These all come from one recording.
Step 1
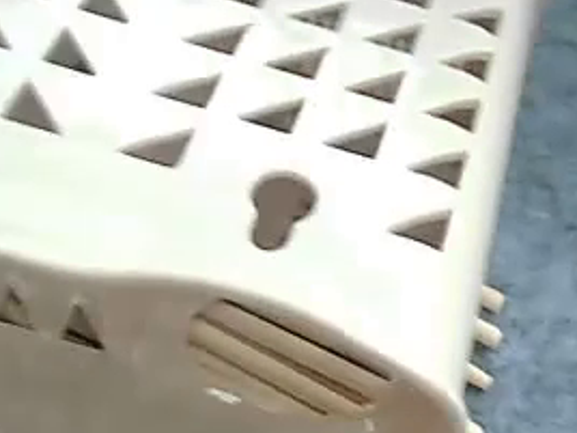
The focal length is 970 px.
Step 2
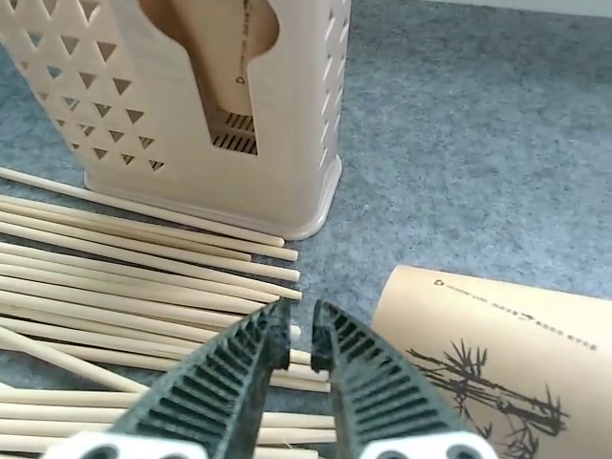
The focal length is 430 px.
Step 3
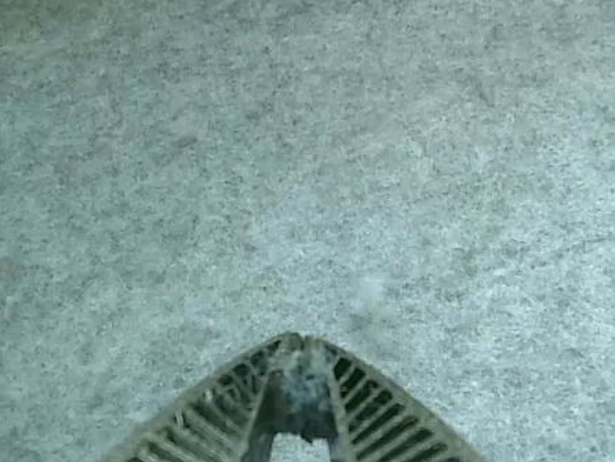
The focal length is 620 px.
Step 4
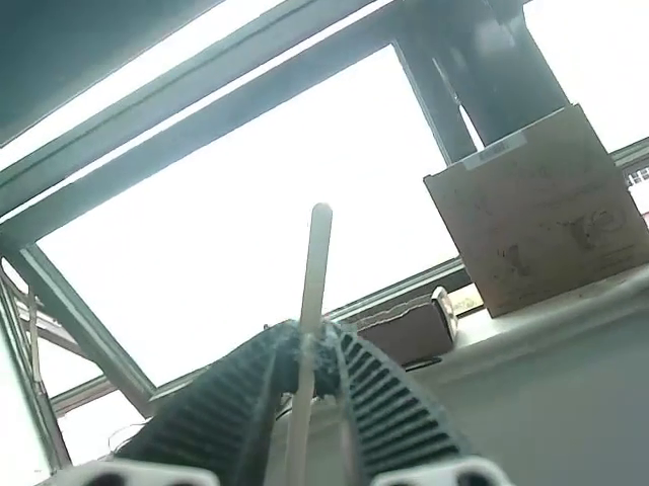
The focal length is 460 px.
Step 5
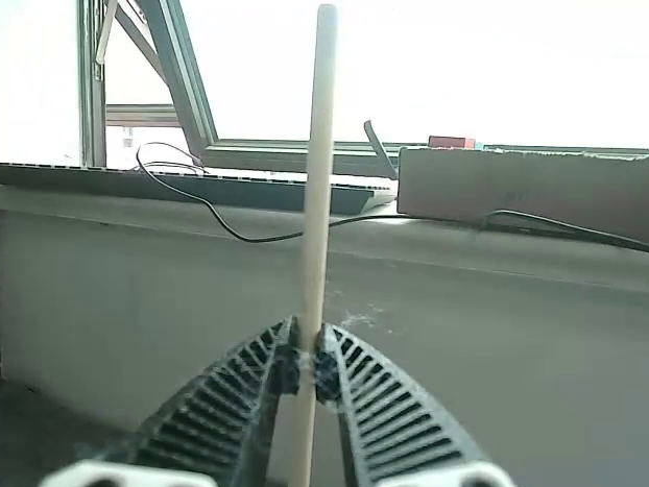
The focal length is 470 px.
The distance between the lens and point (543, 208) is 12 inches.
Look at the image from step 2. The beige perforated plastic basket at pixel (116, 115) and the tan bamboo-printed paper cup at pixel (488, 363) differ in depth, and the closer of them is the tan bamboo-printed paper cup.
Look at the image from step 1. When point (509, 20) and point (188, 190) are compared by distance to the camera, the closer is point (188, 190).
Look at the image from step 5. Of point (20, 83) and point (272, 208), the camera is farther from point (20, 83).
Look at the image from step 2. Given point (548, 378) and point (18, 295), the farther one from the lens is point (18, 295).
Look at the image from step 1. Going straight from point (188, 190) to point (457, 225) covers 2 inches.
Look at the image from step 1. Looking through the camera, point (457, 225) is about 7 inches away.
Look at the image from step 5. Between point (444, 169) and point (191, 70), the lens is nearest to point (444, 169).
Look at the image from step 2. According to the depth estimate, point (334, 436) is 6 inches from the camera.
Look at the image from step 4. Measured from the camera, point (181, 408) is 4 inches away.
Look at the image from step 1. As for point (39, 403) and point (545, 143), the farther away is point (545, 143).
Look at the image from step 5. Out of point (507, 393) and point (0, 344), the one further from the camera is point (0, 344).
